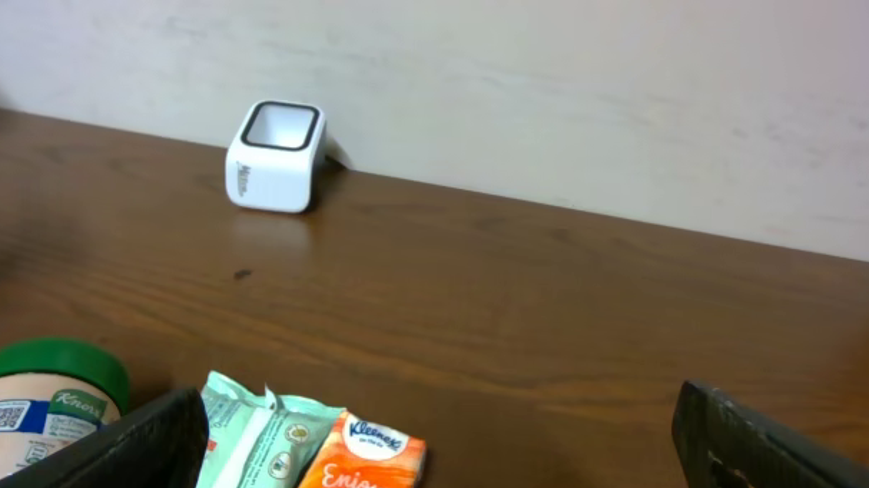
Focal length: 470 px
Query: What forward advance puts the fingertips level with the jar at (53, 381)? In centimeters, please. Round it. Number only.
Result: 9
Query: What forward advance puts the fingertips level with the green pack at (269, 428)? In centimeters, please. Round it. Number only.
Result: 11
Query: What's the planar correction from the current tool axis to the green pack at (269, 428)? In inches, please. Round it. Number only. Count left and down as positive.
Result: 3, 4
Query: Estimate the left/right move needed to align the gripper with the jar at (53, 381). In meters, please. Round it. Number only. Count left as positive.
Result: 0.17
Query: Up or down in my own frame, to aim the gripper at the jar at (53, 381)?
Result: down
